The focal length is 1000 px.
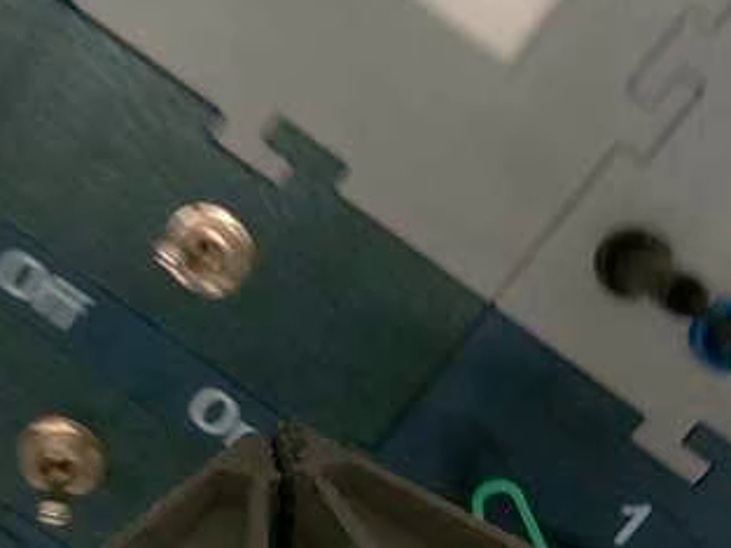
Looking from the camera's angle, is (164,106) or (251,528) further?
(164,106)

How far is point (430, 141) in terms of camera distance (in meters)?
0.190

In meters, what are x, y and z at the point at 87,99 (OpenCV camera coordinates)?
(-0.054, -0.034, 0.186)

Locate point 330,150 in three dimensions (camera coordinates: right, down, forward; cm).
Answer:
(-0.7, -2.3, 19.0)

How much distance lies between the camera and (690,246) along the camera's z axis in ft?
0.639

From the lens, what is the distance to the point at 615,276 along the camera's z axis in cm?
19.3

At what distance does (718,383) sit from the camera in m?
0.201

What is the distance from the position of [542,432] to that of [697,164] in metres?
0.058

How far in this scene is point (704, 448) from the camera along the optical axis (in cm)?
20.3

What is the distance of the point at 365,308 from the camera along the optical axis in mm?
196

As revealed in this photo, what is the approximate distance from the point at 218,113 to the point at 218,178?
12 mm

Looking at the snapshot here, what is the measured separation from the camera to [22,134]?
0.615ft

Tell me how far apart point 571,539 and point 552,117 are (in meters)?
0.084

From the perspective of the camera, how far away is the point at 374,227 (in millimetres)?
193

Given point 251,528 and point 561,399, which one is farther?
point 561,399

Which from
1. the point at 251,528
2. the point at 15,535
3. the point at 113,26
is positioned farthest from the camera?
the point at 15,535

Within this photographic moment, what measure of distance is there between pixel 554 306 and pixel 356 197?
43mm

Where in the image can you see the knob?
(510, 511)
